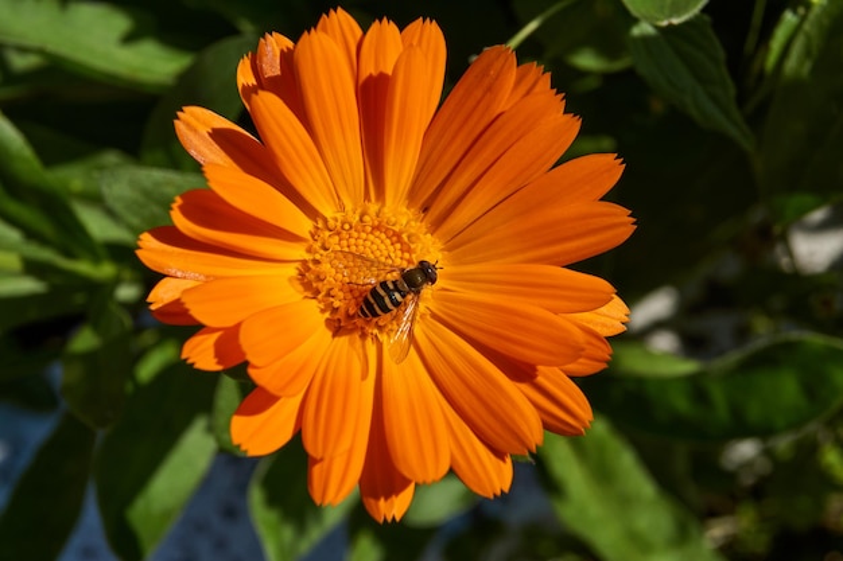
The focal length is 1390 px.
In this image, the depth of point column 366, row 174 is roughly 182 millimeters.
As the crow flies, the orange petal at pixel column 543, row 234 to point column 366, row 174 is 29 millimeters.
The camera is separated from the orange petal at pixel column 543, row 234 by 163 millimeters.
